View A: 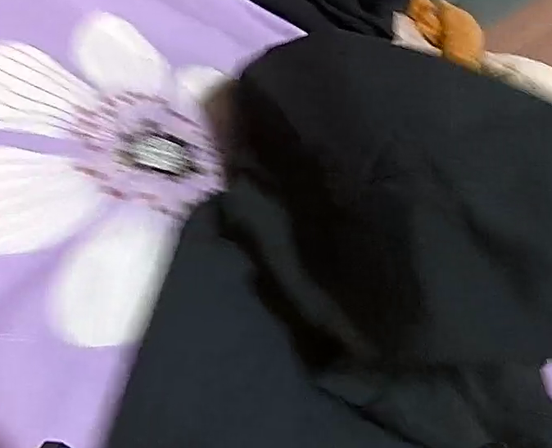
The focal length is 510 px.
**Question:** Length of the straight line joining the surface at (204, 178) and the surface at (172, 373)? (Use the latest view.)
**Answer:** The estimated distance from the surface at (172, 373) to the surface at (204, 178) is 0.135 m.

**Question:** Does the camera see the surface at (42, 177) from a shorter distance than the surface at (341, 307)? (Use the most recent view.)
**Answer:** Yep.

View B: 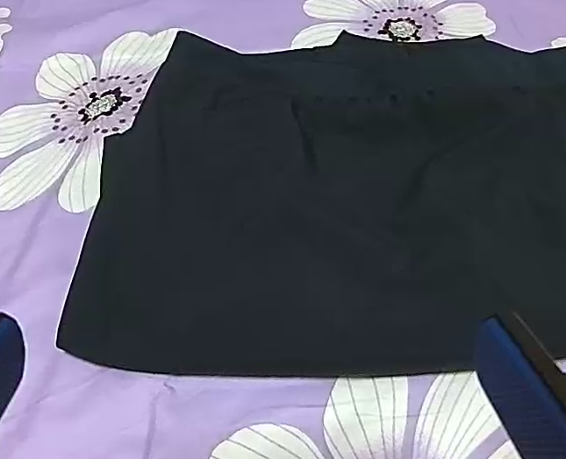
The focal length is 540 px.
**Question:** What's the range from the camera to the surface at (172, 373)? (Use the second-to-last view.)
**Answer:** The surface at (172, 373) lies at roughly 0.217 m from the camera.

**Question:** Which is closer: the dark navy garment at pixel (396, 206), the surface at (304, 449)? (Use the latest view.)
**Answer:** Measured from the camera, the closer of the dark navy garment at pixel (396, 206) and the surface at (304, 449) is the surface at (304, 449).

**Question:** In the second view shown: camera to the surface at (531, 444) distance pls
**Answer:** The surface at (531, 444) sits 0.087 m from the camera.

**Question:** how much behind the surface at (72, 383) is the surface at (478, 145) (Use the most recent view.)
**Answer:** Seen from the camera, the surface at (478, 145) lies further off than the surface at (72, 383) by about 0.086 m.

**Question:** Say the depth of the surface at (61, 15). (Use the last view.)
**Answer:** The surface at (61, 15) appears at a camera distance of 0.569 m.

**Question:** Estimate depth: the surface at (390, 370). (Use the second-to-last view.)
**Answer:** Measured from the camera, the surface at (390, 370) is 0.306 m away.

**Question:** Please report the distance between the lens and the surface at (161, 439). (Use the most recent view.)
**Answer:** The surface at (161, 439) sits 0.294 m from the camera.

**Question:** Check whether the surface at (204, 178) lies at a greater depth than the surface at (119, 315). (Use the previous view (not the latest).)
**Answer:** Yep.

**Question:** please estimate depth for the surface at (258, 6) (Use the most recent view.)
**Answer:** The distance between the lens and the surface at (258, 6) is 0.570 m.

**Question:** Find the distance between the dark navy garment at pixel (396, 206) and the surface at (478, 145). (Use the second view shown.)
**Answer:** The straight-line distance between the dark navy garment at pixel (396, 206) and the surface at (478, 145) is 0.092 m.

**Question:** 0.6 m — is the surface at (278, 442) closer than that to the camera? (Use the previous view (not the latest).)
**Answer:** Yep.

